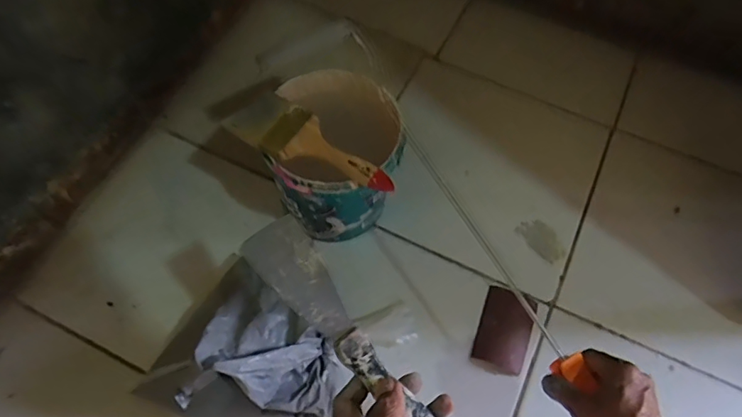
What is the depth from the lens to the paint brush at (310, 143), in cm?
55.2
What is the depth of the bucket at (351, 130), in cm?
64.3
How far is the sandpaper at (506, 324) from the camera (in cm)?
64.1
